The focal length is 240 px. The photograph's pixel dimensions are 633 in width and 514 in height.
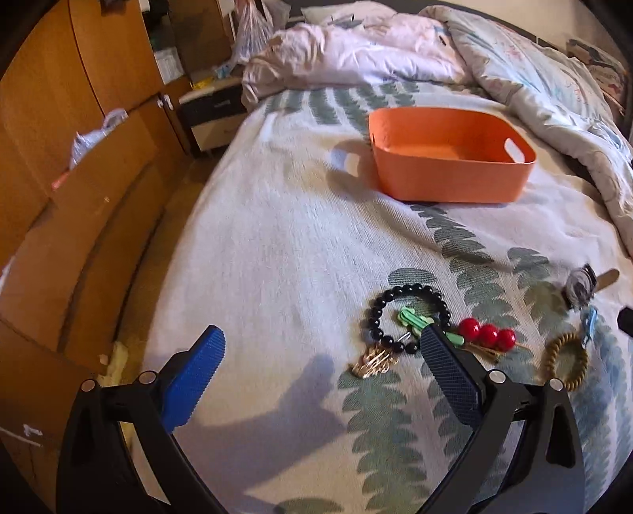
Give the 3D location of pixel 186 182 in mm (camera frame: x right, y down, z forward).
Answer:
(-716, -407, 1152)

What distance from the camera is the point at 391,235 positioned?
0.229 metres

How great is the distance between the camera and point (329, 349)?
0.548 feet

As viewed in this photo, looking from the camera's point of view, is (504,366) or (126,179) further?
(126,179)

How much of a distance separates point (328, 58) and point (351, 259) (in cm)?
56.9

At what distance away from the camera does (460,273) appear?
0.639 ft

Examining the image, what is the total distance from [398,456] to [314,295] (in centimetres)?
14.1

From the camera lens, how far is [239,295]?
0.665 feet

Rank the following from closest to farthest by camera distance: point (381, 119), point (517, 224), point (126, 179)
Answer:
point (517, 224), point (381, 119), point (126, 179)

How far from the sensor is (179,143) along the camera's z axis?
113.3 cm

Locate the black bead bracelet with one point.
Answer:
(376,313)

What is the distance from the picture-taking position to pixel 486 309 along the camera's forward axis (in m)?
0.172

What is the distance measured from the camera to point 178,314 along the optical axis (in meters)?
0.210

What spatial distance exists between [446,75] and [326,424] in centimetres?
83.6

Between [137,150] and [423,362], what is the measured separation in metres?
0.979

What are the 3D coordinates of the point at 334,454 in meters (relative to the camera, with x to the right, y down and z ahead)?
(0.011, 0.130, 0.122)

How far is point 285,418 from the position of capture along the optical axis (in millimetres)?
139

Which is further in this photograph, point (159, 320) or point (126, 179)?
point (126, 179)
